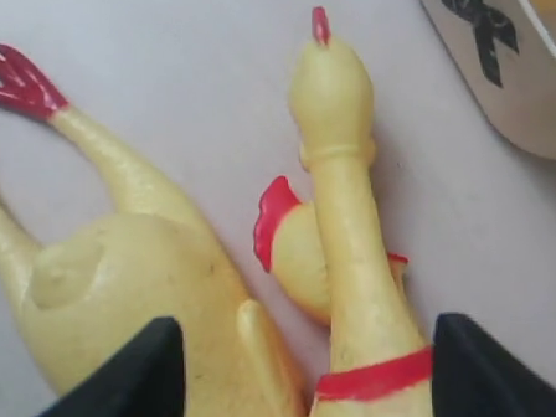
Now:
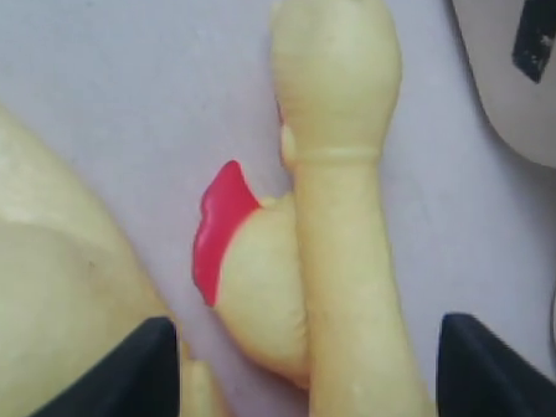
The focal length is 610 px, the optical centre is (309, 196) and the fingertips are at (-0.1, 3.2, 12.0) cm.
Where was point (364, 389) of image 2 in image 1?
[355, 307]
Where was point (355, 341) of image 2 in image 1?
[349, 276]
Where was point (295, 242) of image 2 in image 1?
[317, 221]
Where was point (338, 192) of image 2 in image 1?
[330, 178]
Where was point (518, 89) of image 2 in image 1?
[496, 98]
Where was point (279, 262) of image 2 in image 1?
[309, 236]
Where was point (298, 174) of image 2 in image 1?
[311, 172]
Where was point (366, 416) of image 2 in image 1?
[356, 325]
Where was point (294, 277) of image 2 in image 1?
[319, 246]
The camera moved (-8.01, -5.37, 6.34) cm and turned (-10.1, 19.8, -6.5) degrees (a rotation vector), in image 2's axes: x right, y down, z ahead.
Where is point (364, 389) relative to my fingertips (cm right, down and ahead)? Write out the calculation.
Match in image 1: (355, 307)
Lens distortion: small
Without the rotation = (355, 307) rotated by (10.1, -19.8, 6.5) degrees = (134, 192)
Shift in x = 134 - 364 = -230 px
Pixels from centre = 134 - 309 = -175 px
Depth = (focal length * move right - pixels from centre * move ahead) / shift = (610 * (-8.01) - (-175) * 6.34) / (-230) = (-4886.1 - (-1109.5)) / (-230) = -3776.6 / (-230) = 16.4 cm
Right of the camera = (x - centre x) * depth / focal length = (364 - 309) * 16.4 / 610 = 1.5 cm
Down from the camera = (y - centre y) * depth / focal length = (389 - 196) * 16.4 / 610 = 5.2 cm
Offset = (right, down, depth) - fingertips = (1.5, 5.2, 16.4) - (-0.1, 3.2, 12.0) = (1.6, 2.0, 4.4) cm
Between the fingers? no
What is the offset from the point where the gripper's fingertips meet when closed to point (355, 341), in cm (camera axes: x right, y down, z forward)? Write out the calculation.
Match in image 1: (349, 276)
Lens distortion: small
Without the rotation = (349, 276) rotated by (10.1, -19.8, 6.5) degrees = (130, 160)
Shift in x = 130 - 355 = -225 px
Pixels from centre = 130 - 309 = -179 px
Depth = (focal length * move right - pixels from centre * move ahead) / shift = (610 * (-8.01) - (-179) * 6.34) / (-225) = (-4886.1 - (-1134.86)) / (-225) = -3751.24 / (-225) = 16.7 cm
Right of the camera = (x - centre x) * depth / focal length = (355 - 309) * 16.7 / 610 = 1.3 cm
Down from the camera = (y - centre y) * depth / focal length = (341 - 196) * 16.7 / 610 = 4.0 cm
Offset = (right, down, depth) - fingertips = (1.3, 4.0, 16.7) - (-0.1, 3.2, 12.0) = (1.4, 0.8, 4.7) cm
Between the fingers? no
